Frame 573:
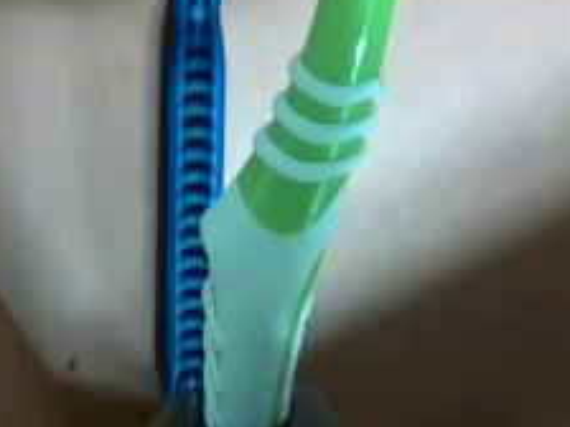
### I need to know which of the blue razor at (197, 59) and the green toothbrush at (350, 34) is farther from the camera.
The blue razor.

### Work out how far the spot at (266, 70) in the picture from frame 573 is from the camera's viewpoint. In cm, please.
16.2 centimetres.

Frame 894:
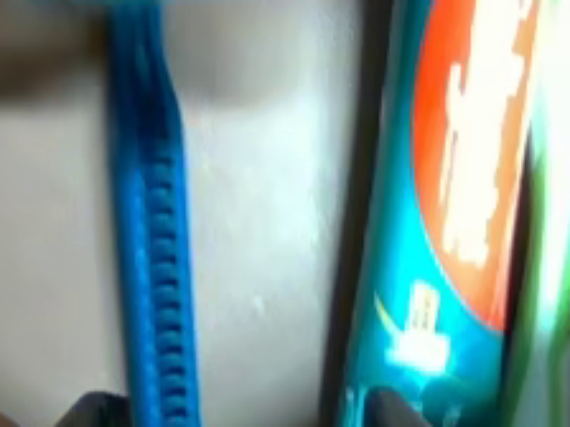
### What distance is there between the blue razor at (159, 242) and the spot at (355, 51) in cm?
4.4 centimetres.

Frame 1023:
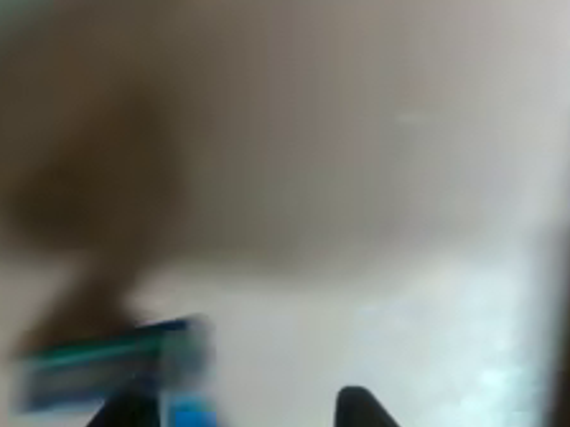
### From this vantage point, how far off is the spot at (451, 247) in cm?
13.6 centimetres.

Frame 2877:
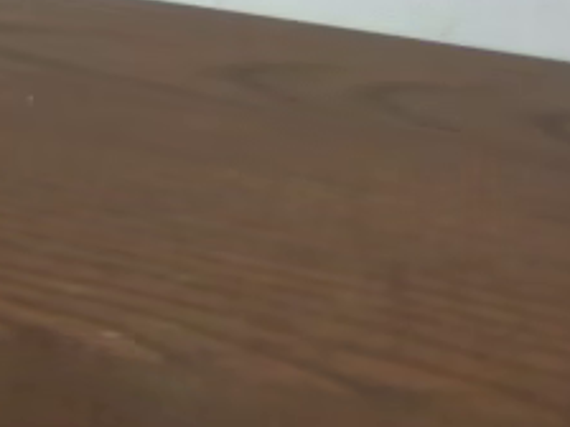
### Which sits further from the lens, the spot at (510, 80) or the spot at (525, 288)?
The spot at (510, 80).

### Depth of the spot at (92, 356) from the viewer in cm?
32.6 centimetres.

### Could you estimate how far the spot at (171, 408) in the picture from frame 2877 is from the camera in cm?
31.2 centimetres.

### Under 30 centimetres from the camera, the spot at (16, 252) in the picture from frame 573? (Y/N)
Y.

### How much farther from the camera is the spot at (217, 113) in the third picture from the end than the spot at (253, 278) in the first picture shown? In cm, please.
5.1 centimetres.

